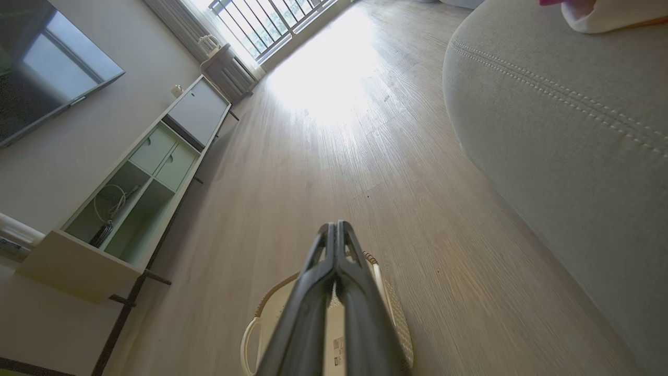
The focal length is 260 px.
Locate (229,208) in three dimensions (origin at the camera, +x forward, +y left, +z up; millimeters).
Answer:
(1389, 557, -118)

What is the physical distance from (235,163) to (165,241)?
2.207ft

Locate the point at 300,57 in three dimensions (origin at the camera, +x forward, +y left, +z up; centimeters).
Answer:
(277.4, 35.0, 138.7)

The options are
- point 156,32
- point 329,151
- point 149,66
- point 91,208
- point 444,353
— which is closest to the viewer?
point 444,353

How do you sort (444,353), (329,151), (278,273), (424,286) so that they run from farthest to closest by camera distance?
1. (329,151)
2. (278,273)
3. (424,286)
4. (444,353)

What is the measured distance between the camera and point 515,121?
0.900 ft

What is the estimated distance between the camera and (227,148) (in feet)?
7.190

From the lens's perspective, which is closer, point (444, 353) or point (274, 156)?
point (444, 353)

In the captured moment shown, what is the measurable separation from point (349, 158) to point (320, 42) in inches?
86.04

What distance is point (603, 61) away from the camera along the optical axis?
0.628ft

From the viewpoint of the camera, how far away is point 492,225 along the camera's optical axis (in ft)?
1.724

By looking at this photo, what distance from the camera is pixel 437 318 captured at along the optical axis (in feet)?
1.570

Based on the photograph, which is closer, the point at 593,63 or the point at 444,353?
the point at 593,63

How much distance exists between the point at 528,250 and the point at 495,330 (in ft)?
0.511

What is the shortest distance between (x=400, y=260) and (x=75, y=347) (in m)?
1.504

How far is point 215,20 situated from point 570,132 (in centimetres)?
367.8

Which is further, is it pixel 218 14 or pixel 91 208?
pixel 218 14

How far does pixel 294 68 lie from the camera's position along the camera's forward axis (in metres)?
2.620

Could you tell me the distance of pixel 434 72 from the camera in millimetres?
1024

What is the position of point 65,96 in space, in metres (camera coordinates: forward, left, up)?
(1.500, 1.629, 0.548)

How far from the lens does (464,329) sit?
1.453 ft

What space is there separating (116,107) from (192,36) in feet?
5.073

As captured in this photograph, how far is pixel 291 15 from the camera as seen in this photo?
3.220 meters
